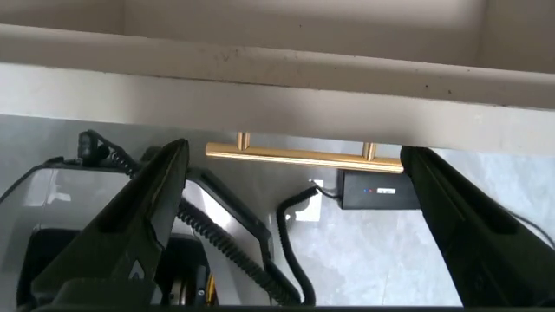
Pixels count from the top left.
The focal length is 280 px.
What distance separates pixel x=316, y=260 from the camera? 27.7 inches or so.
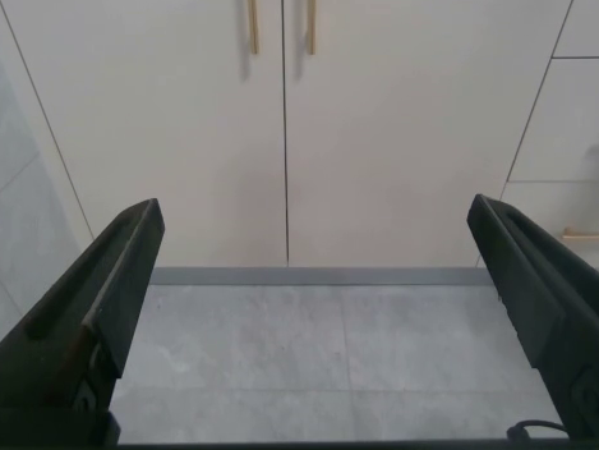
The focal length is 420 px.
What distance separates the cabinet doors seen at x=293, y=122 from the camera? 27.4 inches or so.
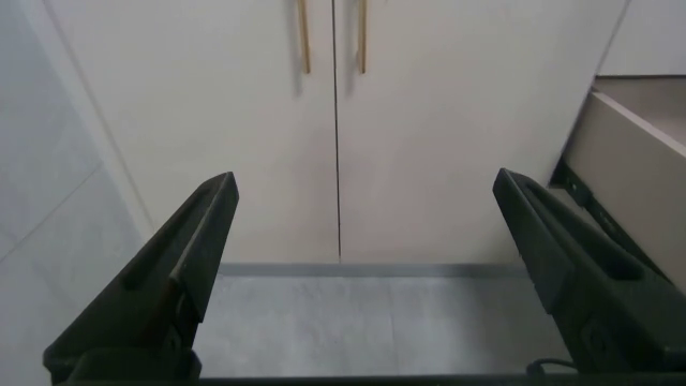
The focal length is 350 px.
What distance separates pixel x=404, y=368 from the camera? 29.2 inches or so.
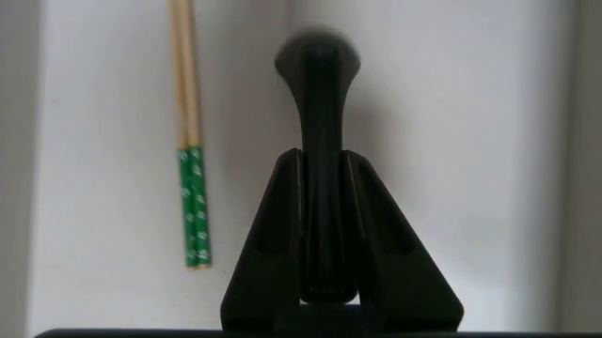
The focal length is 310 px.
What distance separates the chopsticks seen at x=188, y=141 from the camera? 8.2 inches or so.
